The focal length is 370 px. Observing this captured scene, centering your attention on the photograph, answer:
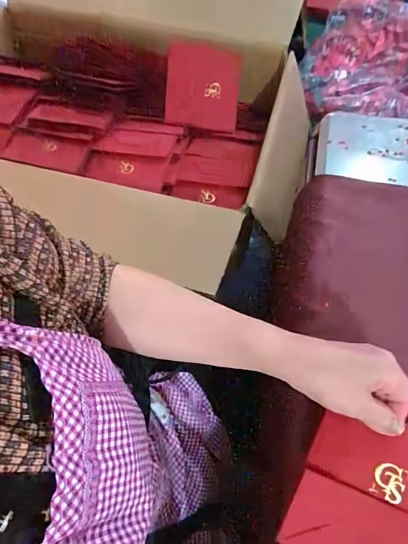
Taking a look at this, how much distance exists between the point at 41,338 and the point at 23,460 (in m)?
0.073

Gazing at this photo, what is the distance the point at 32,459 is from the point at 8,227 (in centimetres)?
13.7

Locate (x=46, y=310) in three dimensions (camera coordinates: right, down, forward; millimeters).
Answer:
(-112, 30, 263)

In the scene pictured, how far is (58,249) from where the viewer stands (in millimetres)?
299

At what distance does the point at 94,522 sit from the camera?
217mm

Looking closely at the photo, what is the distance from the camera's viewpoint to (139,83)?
0.822 metres

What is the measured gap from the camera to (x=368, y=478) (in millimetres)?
304

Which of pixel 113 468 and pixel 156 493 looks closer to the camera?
pixel 113 468

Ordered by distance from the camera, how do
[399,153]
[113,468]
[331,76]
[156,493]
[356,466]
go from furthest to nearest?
[331,76] > [399,153] > [156,493] > [356,466] > [113,468]

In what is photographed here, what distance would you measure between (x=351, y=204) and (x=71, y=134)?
20.19 inches

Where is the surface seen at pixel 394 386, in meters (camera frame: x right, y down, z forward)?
(0.157, 0.097, 0.298)

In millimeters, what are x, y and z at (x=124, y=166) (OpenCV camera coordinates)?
(-140, -175, 694)

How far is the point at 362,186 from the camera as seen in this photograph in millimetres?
456

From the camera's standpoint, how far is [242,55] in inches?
31.63

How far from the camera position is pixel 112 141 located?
701 millimetres

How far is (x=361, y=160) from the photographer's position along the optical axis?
1.654ft

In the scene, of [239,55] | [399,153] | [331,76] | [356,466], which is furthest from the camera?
[331,76]

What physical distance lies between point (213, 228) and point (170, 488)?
0.397 metres

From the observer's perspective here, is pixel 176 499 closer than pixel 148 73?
Yes

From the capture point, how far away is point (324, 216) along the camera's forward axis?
449mm

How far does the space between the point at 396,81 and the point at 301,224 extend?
0.594 m

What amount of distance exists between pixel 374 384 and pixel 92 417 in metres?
0.221
